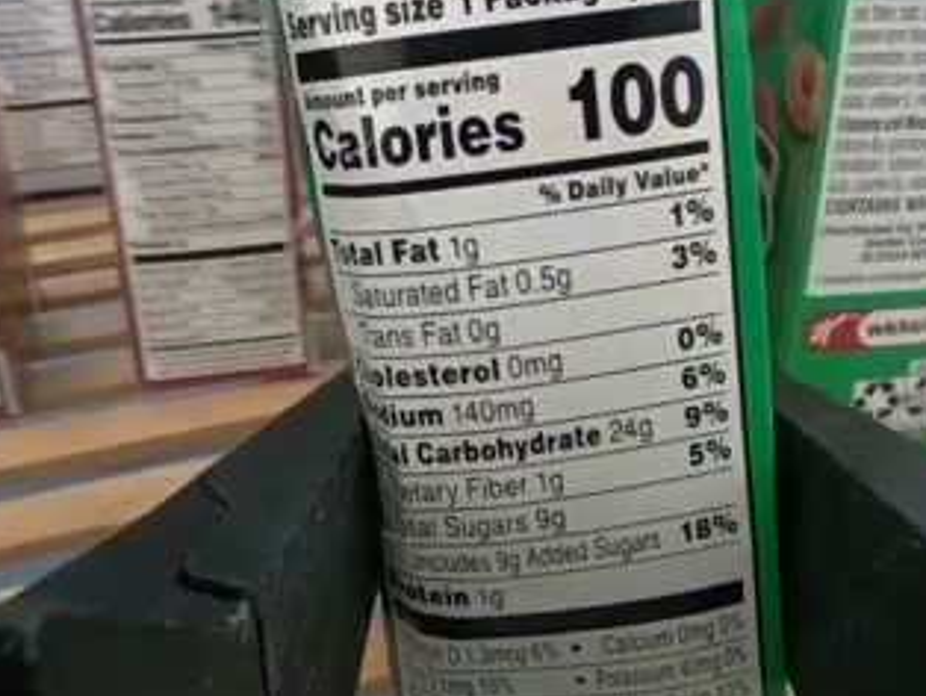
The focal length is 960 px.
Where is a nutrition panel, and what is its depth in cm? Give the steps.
Pixel: (493, 166)
Edges: (348, 334), (733, 292)
Size in the image = √((733 − 348)² + (334 − 292)²) = 387 px
Actual size ≈ 3.3 cm
Distance = focal length × actual size / size in the image = 960 × 3.3 / 387 = 8.2 cm
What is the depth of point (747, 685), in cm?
8.8
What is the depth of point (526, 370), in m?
0.080
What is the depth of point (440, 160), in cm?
7.6
